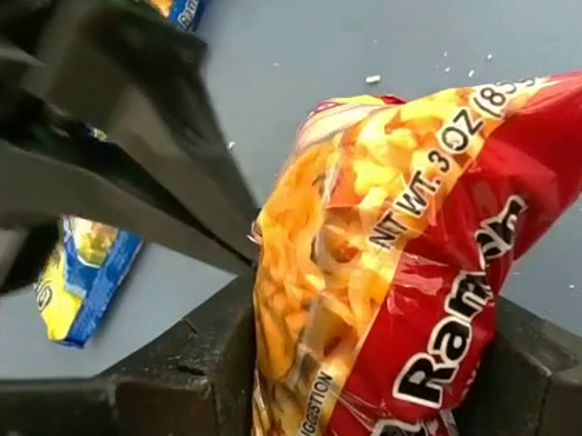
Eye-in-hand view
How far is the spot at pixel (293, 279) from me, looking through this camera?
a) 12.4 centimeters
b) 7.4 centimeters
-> b
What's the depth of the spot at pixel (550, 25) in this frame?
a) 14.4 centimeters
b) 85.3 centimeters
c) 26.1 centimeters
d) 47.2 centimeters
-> a
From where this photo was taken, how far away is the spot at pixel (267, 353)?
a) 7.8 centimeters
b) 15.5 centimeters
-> a
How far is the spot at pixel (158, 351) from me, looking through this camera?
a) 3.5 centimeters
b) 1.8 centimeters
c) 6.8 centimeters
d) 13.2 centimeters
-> c
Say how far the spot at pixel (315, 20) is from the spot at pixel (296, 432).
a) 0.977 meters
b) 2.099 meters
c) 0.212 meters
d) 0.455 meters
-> c
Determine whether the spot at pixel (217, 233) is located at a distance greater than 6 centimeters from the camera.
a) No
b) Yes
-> b
